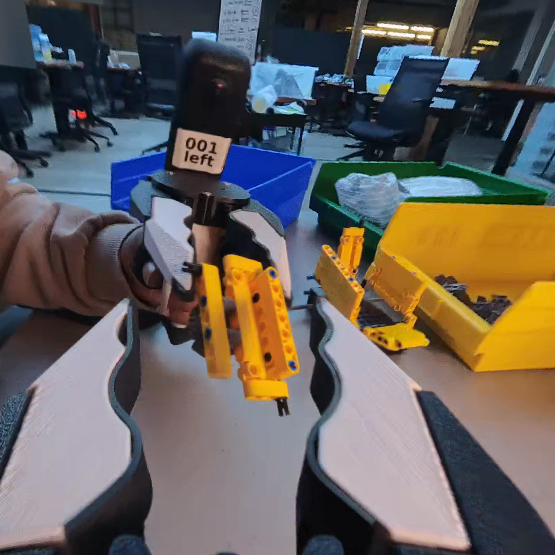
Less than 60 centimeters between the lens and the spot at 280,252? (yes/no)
yes
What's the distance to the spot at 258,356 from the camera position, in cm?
I'd say 16.9 centimeters.
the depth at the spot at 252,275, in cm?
It's roughly 19.2 centimeters from the lens.
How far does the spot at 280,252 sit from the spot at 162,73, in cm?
It's about 389.5 centimeters.
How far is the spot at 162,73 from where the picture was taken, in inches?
About 140.0 inches from the camera.
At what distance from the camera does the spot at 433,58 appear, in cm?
Roughly 366.1 centimeters.
